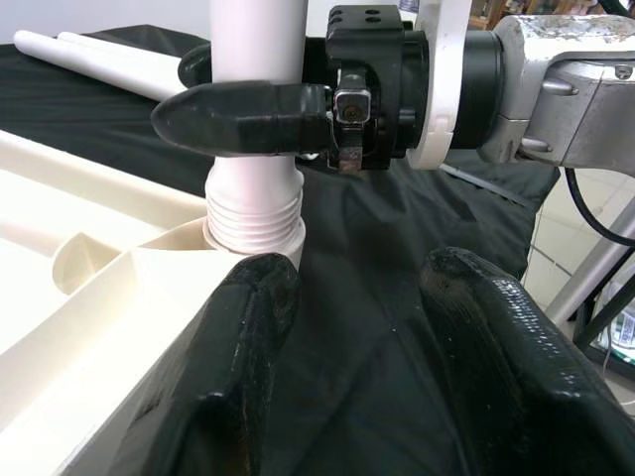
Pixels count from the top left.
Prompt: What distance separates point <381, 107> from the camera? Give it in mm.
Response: about 143 mm

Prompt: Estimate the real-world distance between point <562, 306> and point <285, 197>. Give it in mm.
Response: about 841 mm

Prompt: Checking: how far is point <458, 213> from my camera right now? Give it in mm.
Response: about 325 mm

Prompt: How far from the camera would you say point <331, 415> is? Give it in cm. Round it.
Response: about 19 cm

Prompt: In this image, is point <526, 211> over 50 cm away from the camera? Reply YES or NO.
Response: NO

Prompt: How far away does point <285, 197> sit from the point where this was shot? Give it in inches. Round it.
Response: about 8 in

